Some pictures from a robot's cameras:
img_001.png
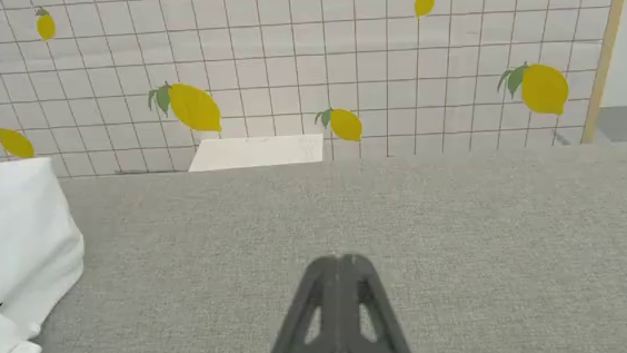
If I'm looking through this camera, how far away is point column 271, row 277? That's 0.316 meters.
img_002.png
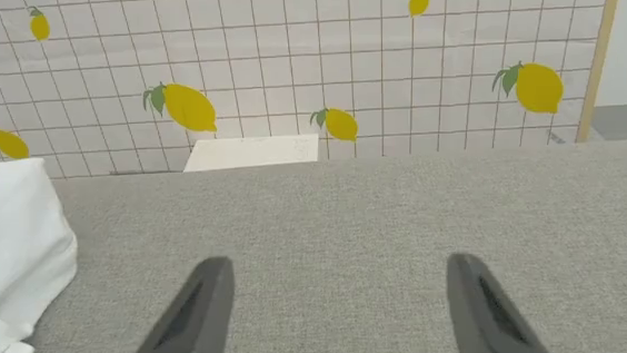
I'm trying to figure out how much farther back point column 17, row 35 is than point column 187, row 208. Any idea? Estimated 0.491 meters.
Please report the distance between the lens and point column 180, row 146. About 0.988 meters.
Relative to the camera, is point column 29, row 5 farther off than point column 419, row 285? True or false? True
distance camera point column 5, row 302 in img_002 About 0.273 meters from the camera.
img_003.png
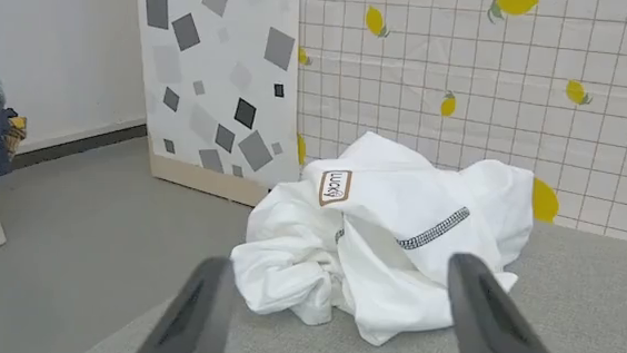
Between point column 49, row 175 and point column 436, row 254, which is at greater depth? That's point column 49, row 175.
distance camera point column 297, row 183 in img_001 Point column 297, row 183 in img_001 sits about 0.418 meters away.
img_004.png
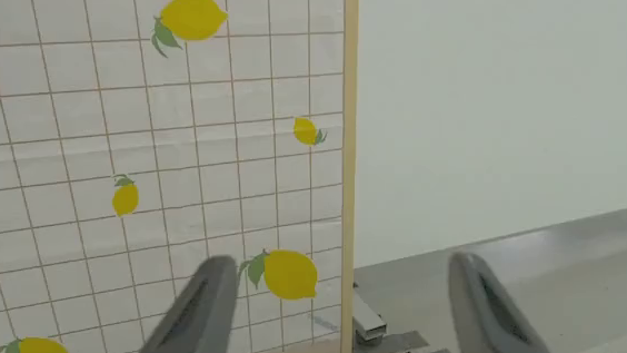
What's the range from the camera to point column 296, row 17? Around 0.671 meters.
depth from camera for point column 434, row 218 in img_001 Depth: 0.357 meters.
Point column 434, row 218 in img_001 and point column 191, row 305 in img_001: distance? ~0.164 meters
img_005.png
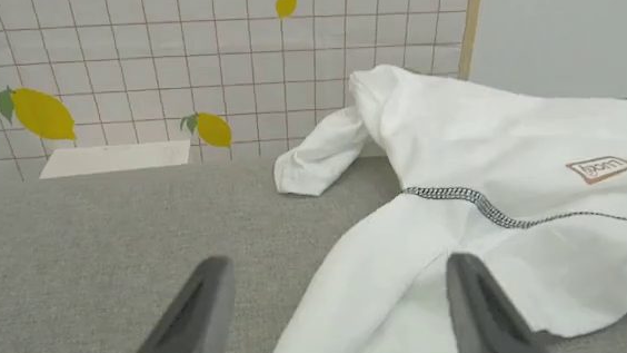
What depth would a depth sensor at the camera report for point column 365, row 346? It's about 0.230 meters away.
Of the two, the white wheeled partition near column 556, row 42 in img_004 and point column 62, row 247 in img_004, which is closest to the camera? Pretty sure it's point column 62, row 247 in img_004.
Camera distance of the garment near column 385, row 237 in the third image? Depth: 0.372 meters.
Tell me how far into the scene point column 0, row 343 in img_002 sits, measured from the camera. I'd say 0.252 meters.
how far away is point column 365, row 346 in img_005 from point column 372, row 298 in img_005 My estimate is 0.021 meters.
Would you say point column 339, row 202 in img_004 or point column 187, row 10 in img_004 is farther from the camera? Point column 339, row 202 in img_004 is deeper.
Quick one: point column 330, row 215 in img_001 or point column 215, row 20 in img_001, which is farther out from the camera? Point column 215, row 20 in img_001.
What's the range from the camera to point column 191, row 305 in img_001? Roughly 0.302 meters.
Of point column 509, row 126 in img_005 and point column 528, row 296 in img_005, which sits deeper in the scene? Point column 509, row 126 in img_005 is deeper.
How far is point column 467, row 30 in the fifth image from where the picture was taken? That's 0.900 meters.
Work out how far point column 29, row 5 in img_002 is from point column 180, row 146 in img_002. Roughly 0.313 meters in a straight line.
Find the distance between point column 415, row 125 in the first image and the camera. Estimated at 0.959 meters.
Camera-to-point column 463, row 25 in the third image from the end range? It's 1.057 meters away.
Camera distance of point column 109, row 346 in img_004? Looks like 0.708 meters.
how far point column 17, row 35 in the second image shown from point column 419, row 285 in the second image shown Just about 0.840 meters.
